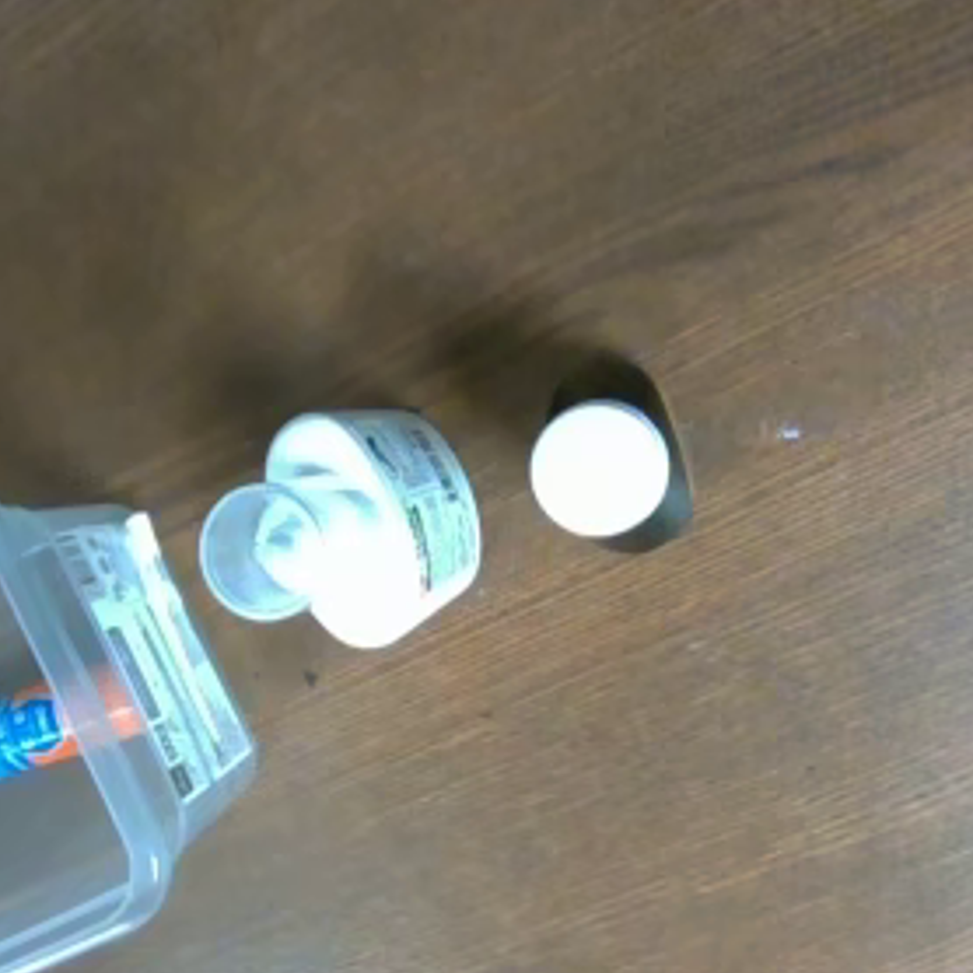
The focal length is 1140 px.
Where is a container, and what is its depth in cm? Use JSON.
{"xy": [110, 778], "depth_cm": 30.7}
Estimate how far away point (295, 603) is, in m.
0.269
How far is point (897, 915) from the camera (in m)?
0.349
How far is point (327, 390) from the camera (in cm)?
38.5
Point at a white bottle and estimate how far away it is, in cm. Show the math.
Position in the image: (344, 544)
Edge pixels: (339, 414), (339, 635)
Size in the image = 635 - 414 = 221 px
True size ≈ 5.5 cm
Depth = focal length × true size / size in the image = 1140 × 5.5 / 221 = 28.4 cm
